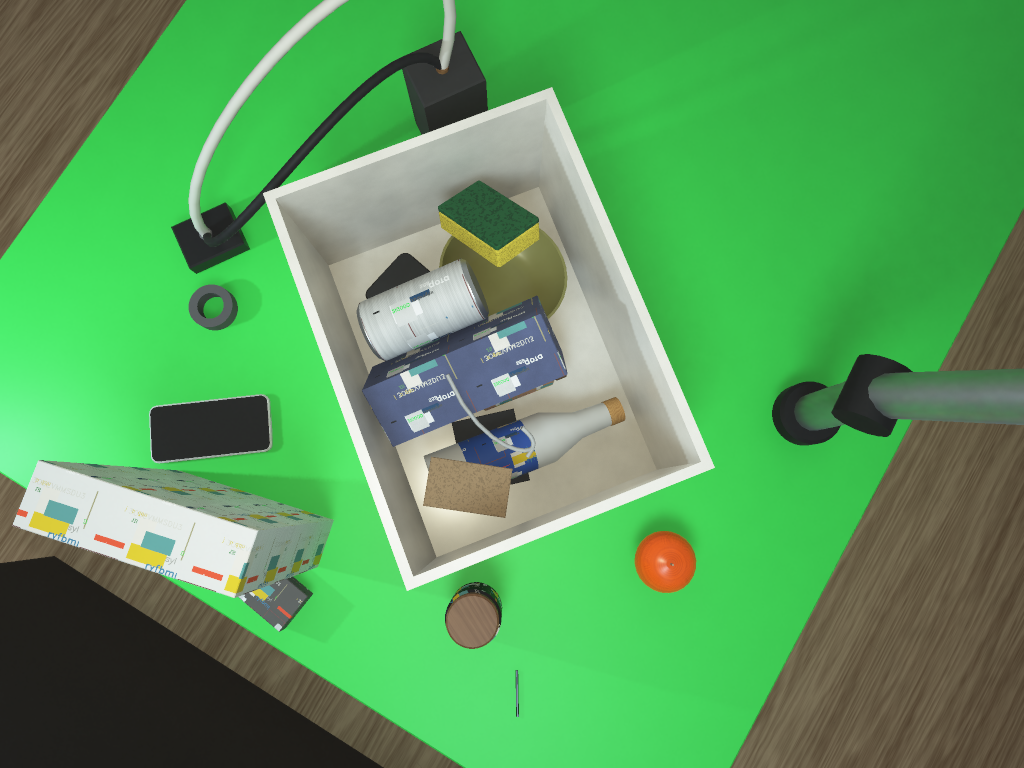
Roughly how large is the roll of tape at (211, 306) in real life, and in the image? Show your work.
Physical size ~ 6.0 cm
Opposite edges: (193, 294), (232, 320)
Size in the image = sqrt((232 - 193)**2 + (320 - 294)**2) = 47 px
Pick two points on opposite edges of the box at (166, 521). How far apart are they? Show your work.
Physical size ~ 30.3 cm
Opposite edges: (31, 478), (313, 568)
Size in the image = sqrt((313 - 31)**2 + (568 - 478)**2) = 296 px
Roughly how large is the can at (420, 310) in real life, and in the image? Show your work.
Physical size ~ 12.6 cm
Opposite edges: (363, 335), (479, 285)
Size in the image = sqrt((479 - 363)**2 + (335 - 285)**2) = 126 px
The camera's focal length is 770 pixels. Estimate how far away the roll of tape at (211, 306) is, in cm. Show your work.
Distance from the camera = focal length * physical size / size in the image = 770 * 6.0 / 47 = 98.3 cm
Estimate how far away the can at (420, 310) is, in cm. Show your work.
Distance from the camera = focal length * physical size / size in the image = 770 * 12.6 / 126 = 77.0 cm
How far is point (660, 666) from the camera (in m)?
0.888
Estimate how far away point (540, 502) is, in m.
0.911
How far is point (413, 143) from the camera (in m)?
0.746
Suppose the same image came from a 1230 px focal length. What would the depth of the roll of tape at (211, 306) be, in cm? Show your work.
Distance from the camera = focal length * physical size / size in the image = 1230 * 6.0 / 47 = 157.0 cm
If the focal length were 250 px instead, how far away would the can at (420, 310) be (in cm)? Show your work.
Distance from the camera = focal length * physical size / size in the image = 250 * 12.6 / 126 = 25.0 cm
